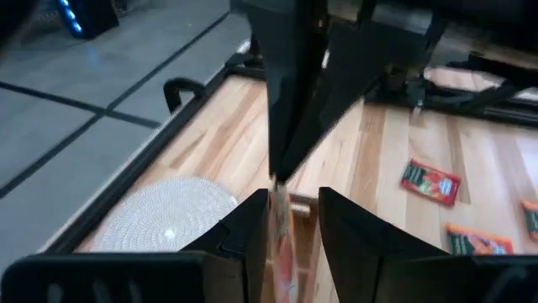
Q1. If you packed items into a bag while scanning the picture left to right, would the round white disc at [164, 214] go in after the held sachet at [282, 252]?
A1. no

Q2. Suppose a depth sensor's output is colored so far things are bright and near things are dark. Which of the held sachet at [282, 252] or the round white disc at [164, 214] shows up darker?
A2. the held sachet

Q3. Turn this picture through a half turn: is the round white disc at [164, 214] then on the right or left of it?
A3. right

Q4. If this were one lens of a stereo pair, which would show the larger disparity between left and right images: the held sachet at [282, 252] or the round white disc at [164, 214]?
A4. the held sachet

